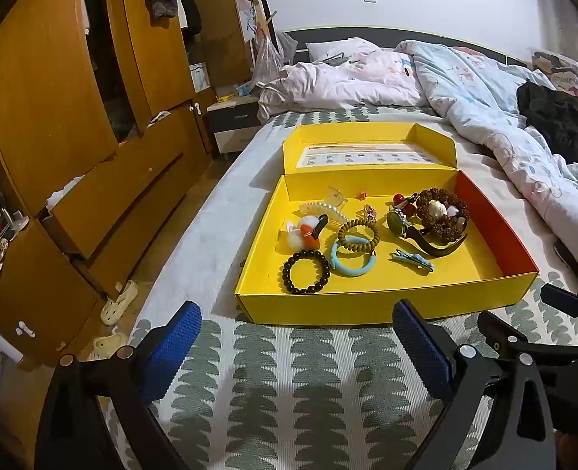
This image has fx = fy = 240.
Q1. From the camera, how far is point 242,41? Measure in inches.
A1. 50.2in

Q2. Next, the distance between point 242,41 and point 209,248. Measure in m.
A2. 1.674m

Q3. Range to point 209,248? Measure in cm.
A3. 36.6cm

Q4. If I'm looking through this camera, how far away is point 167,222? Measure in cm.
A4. 122.1cm

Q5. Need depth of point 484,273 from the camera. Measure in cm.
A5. 22.6cm

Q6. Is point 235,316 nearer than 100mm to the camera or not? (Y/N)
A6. N

